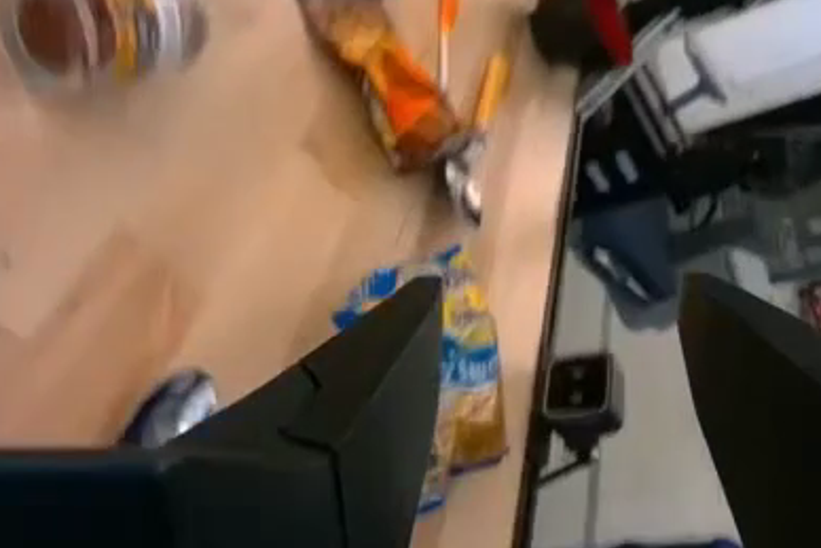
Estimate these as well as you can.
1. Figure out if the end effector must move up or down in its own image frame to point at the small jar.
Up
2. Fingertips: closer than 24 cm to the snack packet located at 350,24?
No
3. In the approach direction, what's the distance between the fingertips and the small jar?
11.6 cm
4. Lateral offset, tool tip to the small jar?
13.5 cm to the left
